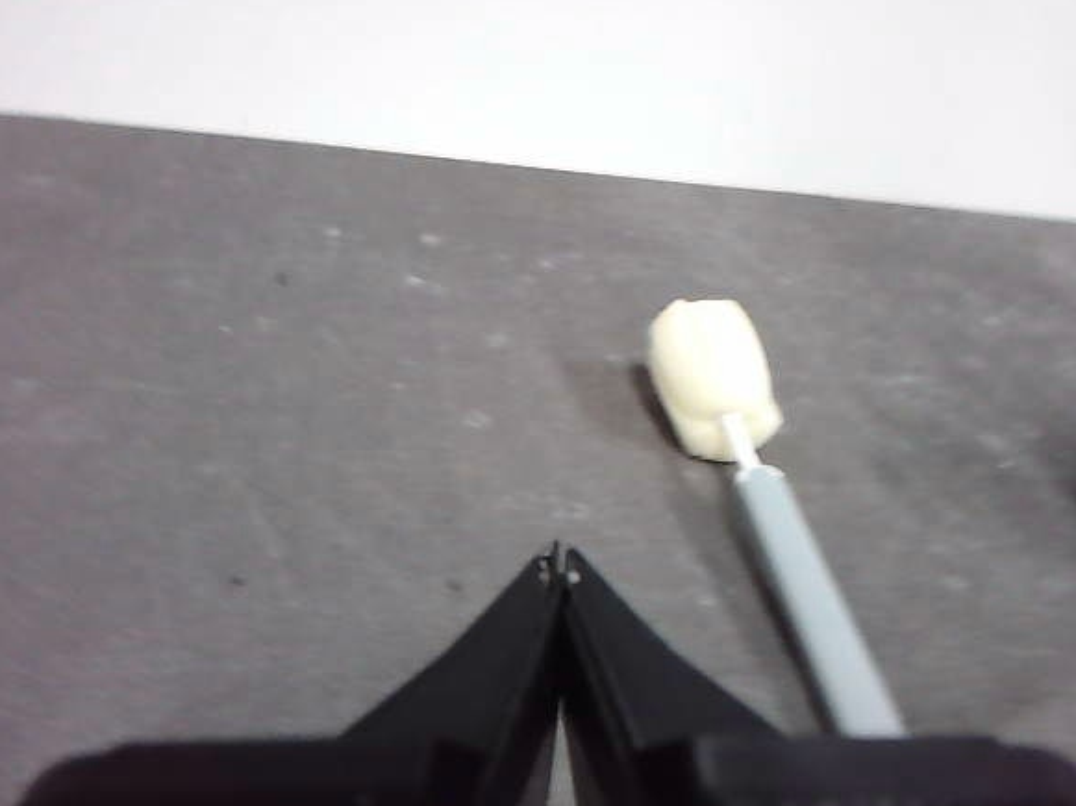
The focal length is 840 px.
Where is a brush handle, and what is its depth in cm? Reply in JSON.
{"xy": [863, 710], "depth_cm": 26.6}
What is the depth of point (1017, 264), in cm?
75.6
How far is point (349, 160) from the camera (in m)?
0.69
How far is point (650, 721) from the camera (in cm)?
8.1
